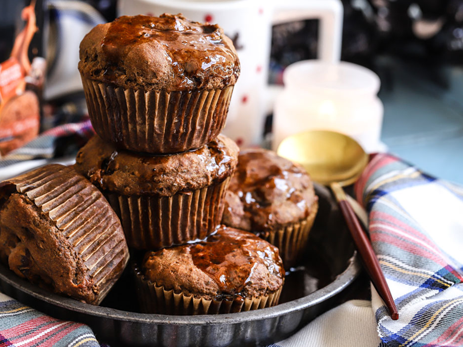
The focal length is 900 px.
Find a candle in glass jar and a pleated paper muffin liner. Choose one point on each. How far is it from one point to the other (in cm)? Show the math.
Candle in glass jar: at (329, 101), depth ≈ 58.4 cm
Pleated paper muffin liner: at (156, 116), depth ≈ 40.7 cm
Offset in the image plane ≈ 11.3 cm
Depth offset = 58.4 − 40.7 = 17.7 cm
Distance = √(offset in the image plane² + depth offset²) = √(11.3² + 17.7²) = 21.0 cm
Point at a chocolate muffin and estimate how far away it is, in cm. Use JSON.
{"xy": [162, 190], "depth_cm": 41.8}
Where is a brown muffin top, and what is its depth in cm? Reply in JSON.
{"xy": [156, 168], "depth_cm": 41.4}
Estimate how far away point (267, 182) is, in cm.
47.4
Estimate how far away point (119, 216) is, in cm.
43.2
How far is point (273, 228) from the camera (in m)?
0.464
